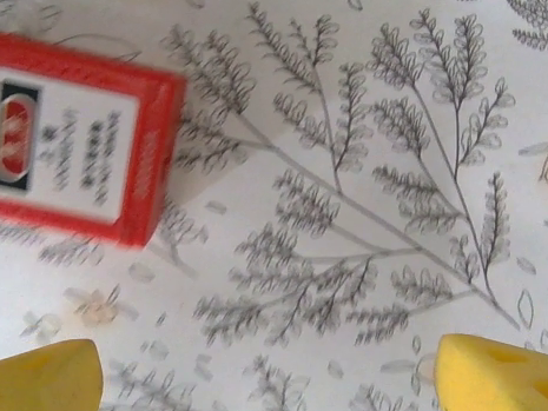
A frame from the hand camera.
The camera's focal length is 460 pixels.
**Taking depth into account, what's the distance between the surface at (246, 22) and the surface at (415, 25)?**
around 40 mm

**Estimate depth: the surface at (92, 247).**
around 121 mm

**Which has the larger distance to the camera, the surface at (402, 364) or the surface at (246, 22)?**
the surface at (402, 364)

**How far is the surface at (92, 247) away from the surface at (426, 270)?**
around 90 mm

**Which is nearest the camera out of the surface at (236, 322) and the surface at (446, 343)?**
the surface at (446, 343)

